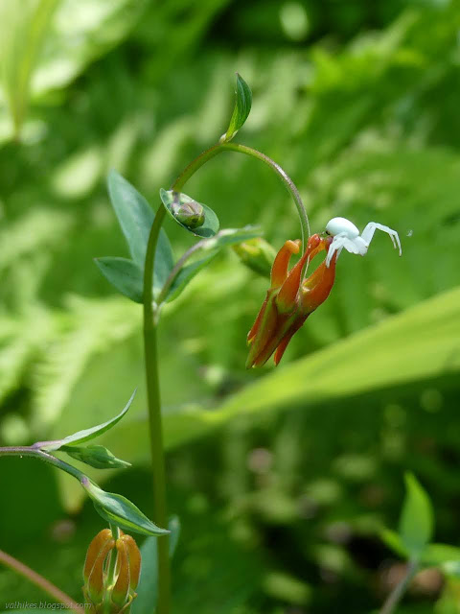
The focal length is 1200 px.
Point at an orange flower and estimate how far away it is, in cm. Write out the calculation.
Pixel: (289, 299)
Opposite edges: (249, 367), (326, 237)
Apparent size = √((326 - 249)² + (367 - 237)²) = 151 px
Real size ≈ 2.5 cm
Depth = focal length × real size / apparent size = 1200 × 2.5 / 151 = 19.9 cm
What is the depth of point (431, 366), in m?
0.337
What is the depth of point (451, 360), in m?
0.331
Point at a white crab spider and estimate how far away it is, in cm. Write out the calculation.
Pixel: (354, 237)
Opposite edges: (329, 234), (398, 235)
Apparent size = √((398 - 329)² + (235 - 234)²) = 69 px
Real size ≈ 1.1 cm
Depth = focal length × real size / apparent size = 1200 × 1.1 / 69 = 19.1 cm
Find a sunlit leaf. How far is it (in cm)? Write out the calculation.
Pixel: (86, 432)
Opposite edges: (40, 449), (135, 392)
Apparent size = √((135 - 40)² + (449 - 392)²) = 111 px
Real size ≈ 1.8 cm
Depth = focal length × real size / apparent size = 1200 × 1.8 / 111 = 19.5 cm
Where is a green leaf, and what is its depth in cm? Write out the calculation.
Pixel: (139, 225)
Opposite edges: (110, 171), (165, 279)
Apparent size = √((165 - 110)² + (279 - 171)²) = 121 px
Real size ≈ 2.3 cm
Depth = focal length × real size / apparent size = 1200 × 2.3 / 121 = 22.8 cm
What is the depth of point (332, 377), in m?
0.330
